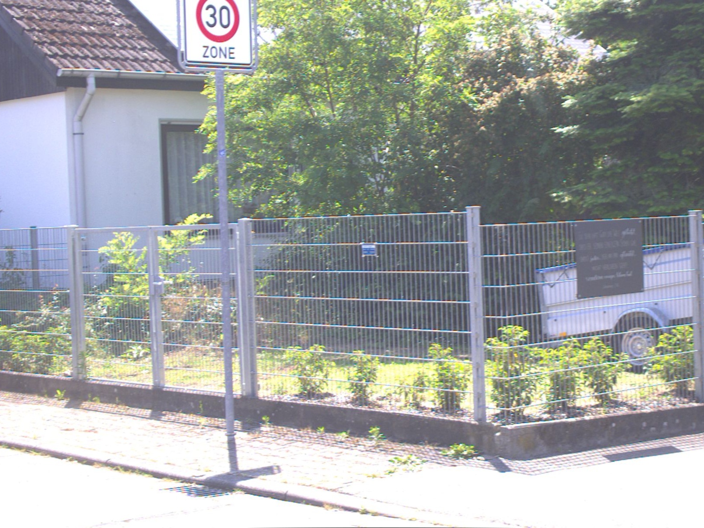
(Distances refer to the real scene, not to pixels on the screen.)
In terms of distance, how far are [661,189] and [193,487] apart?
7988 millimetres

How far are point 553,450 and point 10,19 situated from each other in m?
13.2

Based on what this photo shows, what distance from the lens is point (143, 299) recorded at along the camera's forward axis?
56.0ft

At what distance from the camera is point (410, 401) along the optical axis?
38.0 feet

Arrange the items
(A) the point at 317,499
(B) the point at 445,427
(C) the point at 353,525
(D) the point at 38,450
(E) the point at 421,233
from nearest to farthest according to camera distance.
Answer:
(C) the point at 353,525 < (A) the point at 317,499 < (B) the point at 445,427 < (D) the point at 38,450 < (E) the point at 421,233

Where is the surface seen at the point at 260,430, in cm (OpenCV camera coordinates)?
(-70, 126, 1157)

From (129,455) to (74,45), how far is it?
9732mm

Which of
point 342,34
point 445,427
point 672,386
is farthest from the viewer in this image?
point 342,34

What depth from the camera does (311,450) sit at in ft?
34.9

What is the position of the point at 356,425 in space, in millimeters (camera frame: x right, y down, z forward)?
(34, 1166, 10947)

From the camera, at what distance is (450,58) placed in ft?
56.4

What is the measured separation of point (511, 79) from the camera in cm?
1802

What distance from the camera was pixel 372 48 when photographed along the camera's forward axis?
17.0m

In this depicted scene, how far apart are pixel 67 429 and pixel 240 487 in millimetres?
3378

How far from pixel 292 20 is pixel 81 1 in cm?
450

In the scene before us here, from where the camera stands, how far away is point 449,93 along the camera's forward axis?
17052mm

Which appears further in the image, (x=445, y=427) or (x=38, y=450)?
(x=38, y=450)

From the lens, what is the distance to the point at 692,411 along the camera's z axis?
1098cm

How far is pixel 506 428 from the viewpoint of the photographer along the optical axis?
10086mm

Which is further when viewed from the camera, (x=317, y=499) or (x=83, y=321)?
(x=83, y=321)

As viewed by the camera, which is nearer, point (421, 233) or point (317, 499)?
point (317, 499)

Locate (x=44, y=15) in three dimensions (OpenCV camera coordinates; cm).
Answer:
(-405, -326, 1993)

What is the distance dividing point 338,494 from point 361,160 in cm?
894
